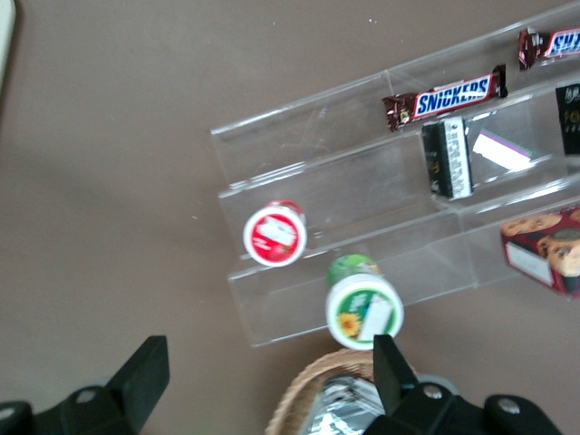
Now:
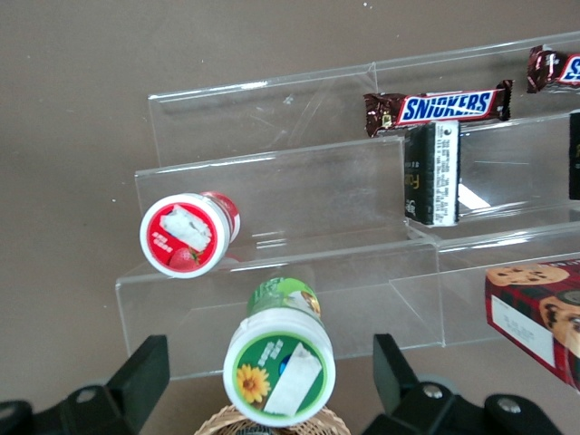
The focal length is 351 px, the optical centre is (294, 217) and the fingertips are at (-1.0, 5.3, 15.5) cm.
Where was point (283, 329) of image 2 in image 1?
[362, 286]
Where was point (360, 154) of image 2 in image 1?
[388, 150]
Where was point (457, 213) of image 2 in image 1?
[471, 186]
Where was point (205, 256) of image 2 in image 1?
[293, 248]
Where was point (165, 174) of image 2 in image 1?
[242, 192]
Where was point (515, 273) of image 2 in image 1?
[520, 224]
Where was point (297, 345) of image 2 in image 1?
[373, 295]
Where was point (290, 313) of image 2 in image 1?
[363, 276]
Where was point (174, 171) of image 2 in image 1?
[248, 189]
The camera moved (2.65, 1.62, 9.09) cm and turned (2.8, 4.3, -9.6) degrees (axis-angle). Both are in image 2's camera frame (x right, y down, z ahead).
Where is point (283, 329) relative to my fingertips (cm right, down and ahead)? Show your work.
In image 1: (362, 286)
Lens distortion: small
Corrected for the turn = (362, 286) rotated by (-2.8, -4.3, 9.6) degrees = (322, 311)
Disparity in x = 322 - 283 = 39 px
Pixels from centre = 322 - 294 = 28 px
Depth = (focal length * move right - pixels from centre * move ahead) / disparity = (351 * 2.65 - 28 * 9.09) / 39 = (930.15 - 254.52) / 39 = 675.63 / 39 = 17.3 cm
Right of the camera = (x - centre x) * depth / focal length = (283 - 294) * 17.3 / 351 = -0.5 cm
Down from the camera = (y - centre y) * depth / focal length = (329 - 217) * 17.3 / 351 = 5.5 cm
Offset = (right, down, depth) - fingertips = (-0.5, 5.5, 17.3) - (-1.0, 5.3, 15.5) = (0.5, 0.2, 1.8) cm
Between the fingers? no
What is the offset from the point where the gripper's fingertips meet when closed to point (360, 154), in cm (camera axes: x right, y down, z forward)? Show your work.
In image 1: (388, 150)
Lens distortion: small
Corrected for the turn = (388, 150) rotated by (-2.8, -4.3, 9.6) degrees = (368, 183)
Disparity in y = 183 - 154 = 29 px
Pixels from centre = 183 - 217 = -34 px
Depth = (focal length * move down - pixels from centre * move ahead) / disparity = (351 * 1.62 - (-34) * 9.09) / 29 = (568.62 - (-309.06)) / 29 = 877.68 / 29 = 30.3 cm
Right of the camera = (x - centre x) * depth / focal length = (360 - 294) * 30.3 / 351 = 5.7 cm
Down from the camera = (y - centre y) * depth / focal length = (154 - 217) * 30.3 / 351 = -5.4 cm
Offset = (right, down, depth) - fingertips = (5.7, -5.4, 30.3) - (-1.0, 5.3, 15.5) = (6.7, -10.7, 14.8) cm
Between the fingers? no
